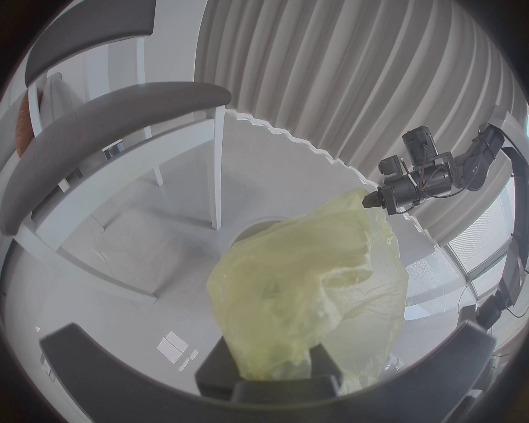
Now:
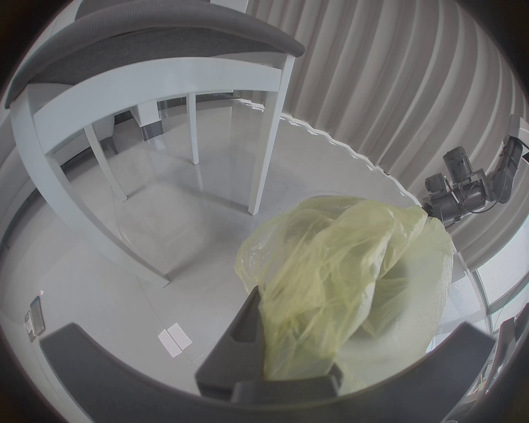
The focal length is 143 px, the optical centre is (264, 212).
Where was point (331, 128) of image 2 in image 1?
[290, 126]
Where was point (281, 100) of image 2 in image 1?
[218, 142]
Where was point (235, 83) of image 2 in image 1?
[171, 152]
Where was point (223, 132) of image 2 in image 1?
hidden
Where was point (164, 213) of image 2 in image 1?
[140, 239]
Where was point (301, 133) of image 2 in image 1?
[262, 133]
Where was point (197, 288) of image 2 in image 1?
[180, 299]
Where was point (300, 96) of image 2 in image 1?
[259, 96]
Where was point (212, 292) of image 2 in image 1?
[193, 301]
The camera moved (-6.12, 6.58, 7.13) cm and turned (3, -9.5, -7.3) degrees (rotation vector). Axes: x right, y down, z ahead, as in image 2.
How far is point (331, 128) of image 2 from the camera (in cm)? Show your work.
Match in image 1: (290, 126)
Lens distortion: too large to triangulate
Depth by eye ≈ 111.5 cm
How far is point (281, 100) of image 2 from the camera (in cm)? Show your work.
Match in image 1: (218, 142)
Lens distortion: too large to triangulate
Depth by eye ≈ 21.9 cm
